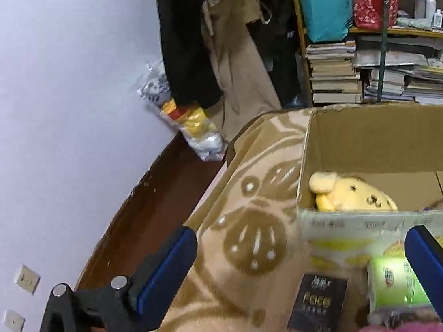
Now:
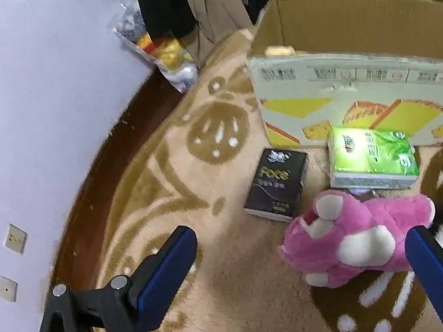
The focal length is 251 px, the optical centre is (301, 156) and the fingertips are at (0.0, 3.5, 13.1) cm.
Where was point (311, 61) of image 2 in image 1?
[362, 218]
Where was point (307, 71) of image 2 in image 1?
[356, 224]
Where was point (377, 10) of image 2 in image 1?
[412, 122]
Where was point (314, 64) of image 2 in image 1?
[364, 219]
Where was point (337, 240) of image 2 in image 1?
out of view
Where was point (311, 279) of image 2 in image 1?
out of view
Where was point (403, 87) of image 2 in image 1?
out of view
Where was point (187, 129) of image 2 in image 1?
[222, 234]
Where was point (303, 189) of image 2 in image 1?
[343, 311]
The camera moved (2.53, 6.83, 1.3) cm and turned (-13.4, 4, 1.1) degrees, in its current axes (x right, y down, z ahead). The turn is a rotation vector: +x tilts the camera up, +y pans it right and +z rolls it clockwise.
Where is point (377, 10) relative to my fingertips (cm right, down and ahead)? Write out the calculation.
In image 1: (412, 122)
Lens distortion: too large to triangulate
Estimated depth ≈ 25.3 cm
Right of the camera ≈ 9.1 cm
Down from the camera ≈ -17.4 cm
Offset = (right, down, depth) - fingertips = (9.1, -17.4, 25.3) - (0.0, 3.5, 13.1) = (9.1, -20.9, 12.2) cm
Between the fingers? no
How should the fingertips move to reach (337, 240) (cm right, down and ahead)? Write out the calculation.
In image 1: out of view, so can't triangulate
Estimated depth ≈ 16.6 cm
Right of the camera ≈ 2.5 cm
Down from the camera ≈ 5.8 cm
Offset = (right, down, depth) - fingertips = (2.5, 5.8, 16.6) - (0.0, 3.5, 13.1) = (2.5, 2.3, 3.5) cm
Between the fingers? no
